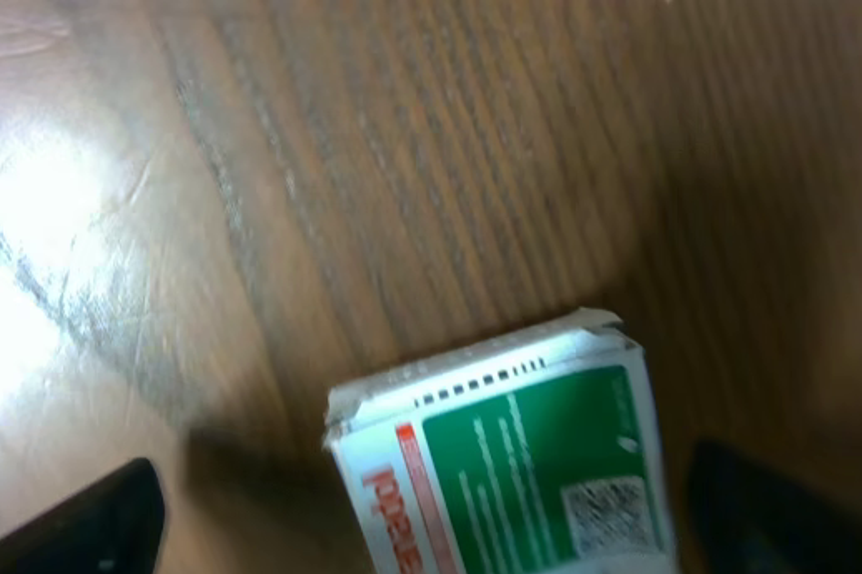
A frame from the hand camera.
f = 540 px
> I want to know how far the box is from the camera. I need it in cm.
8.9 cm
> Set the gripper width for the QR code: how wide is it, in cm?
1.4 cm
> What's the camera's distance to the QR code, in cm?
9.2 cm
